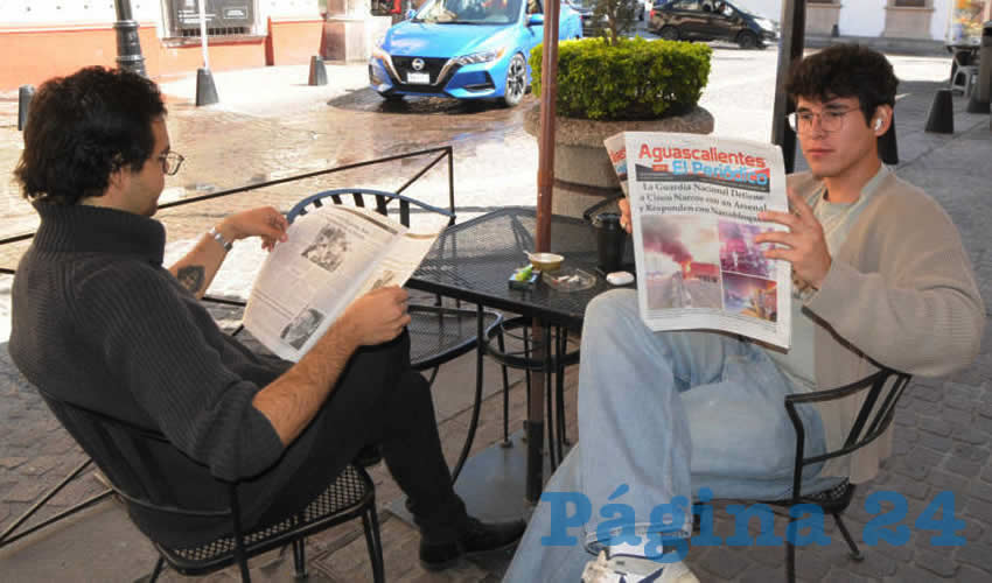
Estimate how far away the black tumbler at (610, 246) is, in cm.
251.6
